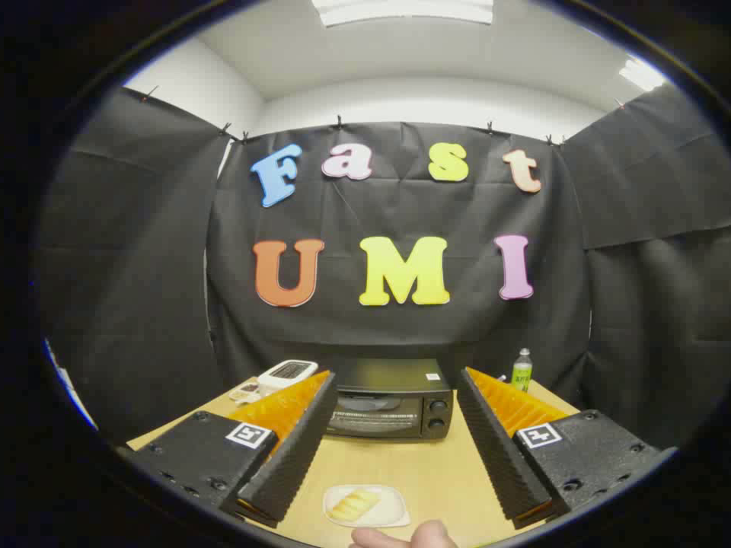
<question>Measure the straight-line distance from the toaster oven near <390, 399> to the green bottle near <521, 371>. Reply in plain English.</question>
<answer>It's about 16.5 inches.</answer>
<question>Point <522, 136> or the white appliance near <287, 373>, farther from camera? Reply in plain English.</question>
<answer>Point <522, 136> sits farther back.</answer>
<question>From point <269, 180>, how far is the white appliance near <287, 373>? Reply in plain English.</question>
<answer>Close to 40.5 inches.</answer>
